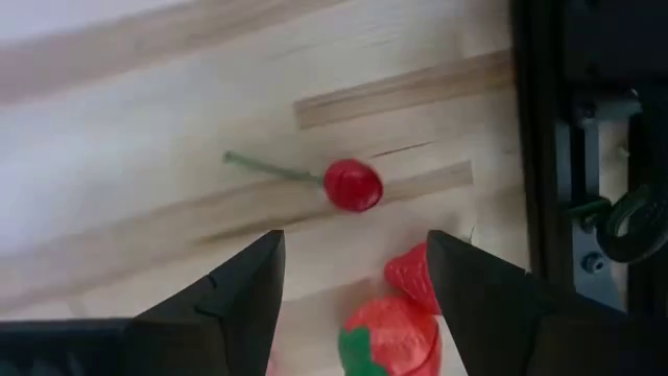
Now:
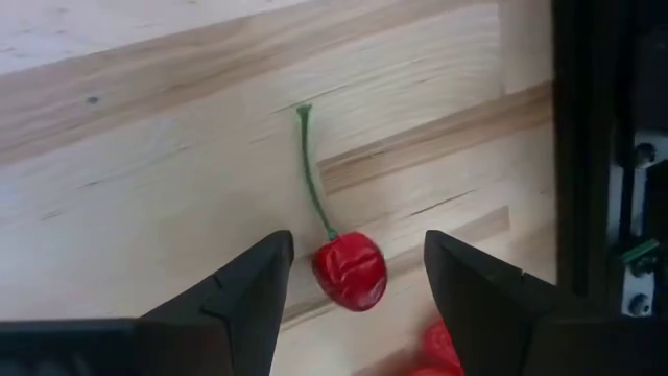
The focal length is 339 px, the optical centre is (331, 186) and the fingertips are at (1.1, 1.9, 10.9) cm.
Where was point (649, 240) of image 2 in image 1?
[599, 200]
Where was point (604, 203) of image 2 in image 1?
[553, 162]
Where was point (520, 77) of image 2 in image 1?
[477, 44]
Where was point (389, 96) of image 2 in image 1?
[354, 53]
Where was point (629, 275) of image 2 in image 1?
[578, 230]
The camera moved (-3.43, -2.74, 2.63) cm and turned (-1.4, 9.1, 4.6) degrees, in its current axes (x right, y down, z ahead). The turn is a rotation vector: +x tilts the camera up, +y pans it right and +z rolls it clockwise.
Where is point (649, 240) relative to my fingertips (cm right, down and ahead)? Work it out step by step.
Match in image 1: (599, 200)
Lens distortion: small
Corrected for the turn = (599, 200) rotated by (1.4, -9.1, -4.6) degrees = (521, 173)
Shift in x = 521 - 649 = -128 px
Pixels from centre = 521 - 331 = 190 px
Depth = (focal length · move right - pixels from centre · move ahead) / shift = (339 · (-3.43) - 190 · 2.63) / (-128) = (-1162.77 - 499.7) / (-128) = -1662.47 / (-128) = 13.0 cm
Right of the camera ≈ 12.4 cm
Down from the camera ≈ 2.1 cm
Offset = (right, down, depth) - fingertips = (12.4, 2.1, 13.0) - (1.1, 1.9, 10.9) = (11.3, 0.2, 2.1) cm
Between the fingers? no
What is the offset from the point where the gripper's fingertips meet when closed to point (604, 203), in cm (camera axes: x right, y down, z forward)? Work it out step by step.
Match in image 1: (553, 162)
Lens distortion: small
Corrected for the turn = (553, 162) rotated by (1.4, -9.1, -4.6) degrees = (481, 142)
Shift in x = 481 - 604 = -123 px
Pixels from centre = 481 - 331 = 150 px
Depth = (focal length · move right - pixels from centre · move ahead) / shift = (339 · (-3.43) - 150 · 2.63) / (-123) = (-1162.77 - 394.5) / (-123) = -1557.27 / (-123) = 12.7 cm
Right of the camera ≈ 10.4 cm
Down from the camera ≈ 0.6 cm
Offset = (right, down, depth) - fingertips = (10.4, 0.6, 12.7) - (1.1, 1.9, 10.9) = (9.3, -1.3, 1.8) cm
Between the fingers? no
